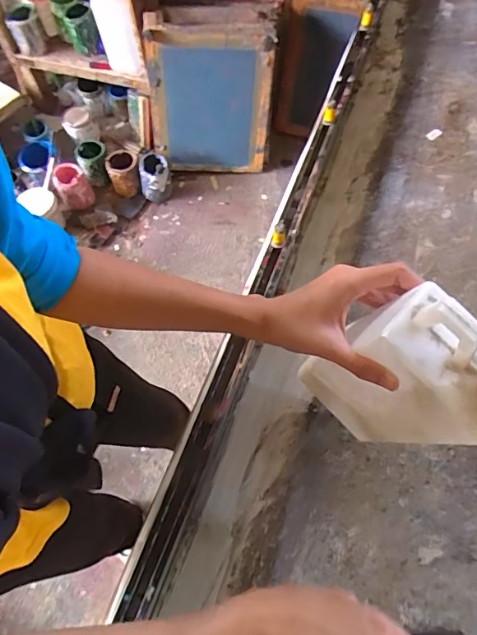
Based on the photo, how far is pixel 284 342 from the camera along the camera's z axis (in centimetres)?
36.8

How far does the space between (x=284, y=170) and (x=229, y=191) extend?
0.208 metres

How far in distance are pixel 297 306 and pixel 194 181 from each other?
1335mm

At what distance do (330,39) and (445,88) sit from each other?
755 mm

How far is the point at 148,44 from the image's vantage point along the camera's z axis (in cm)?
126.4

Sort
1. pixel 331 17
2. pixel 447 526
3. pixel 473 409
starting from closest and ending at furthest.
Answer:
pixel 473 409, pixel 447 526, pixel 331 17

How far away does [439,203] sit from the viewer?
608 mm

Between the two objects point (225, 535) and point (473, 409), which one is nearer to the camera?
point (473, 409)

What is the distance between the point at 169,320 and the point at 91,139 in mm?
1367

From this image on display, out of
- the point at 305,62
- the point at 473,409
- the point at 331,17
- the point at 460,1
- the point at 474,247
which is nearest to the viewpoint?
the point at 473,409

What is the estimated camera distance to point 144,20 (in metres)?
1.224

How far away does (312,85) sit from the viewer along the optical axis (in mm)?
1462

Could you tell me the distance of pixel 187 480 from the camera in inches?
17.90

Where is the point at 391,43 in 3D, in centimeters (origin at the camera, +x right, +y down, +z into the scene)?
(24.9, -44.9, 73.0)

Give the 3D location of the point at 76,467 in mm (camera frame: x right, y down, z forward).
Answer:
(-160, 145, 469)

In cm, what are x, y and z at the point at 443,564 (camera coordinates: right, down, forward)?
(18.5, 22.2, 45.3)

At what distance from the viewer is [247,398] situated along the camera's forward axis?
1.710ft

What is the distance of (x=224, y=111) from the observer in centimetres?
143.9

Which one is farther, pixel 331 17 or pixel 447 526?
pixel 331 17

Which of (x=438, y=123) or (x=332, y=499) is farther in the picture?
(x=438, y=123)

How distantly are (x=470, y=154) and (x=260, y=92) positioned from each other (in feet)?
2.965

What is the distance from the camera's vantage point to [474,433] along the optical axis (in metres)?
0.298

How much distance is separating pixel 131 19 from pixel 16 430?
1.375 metres
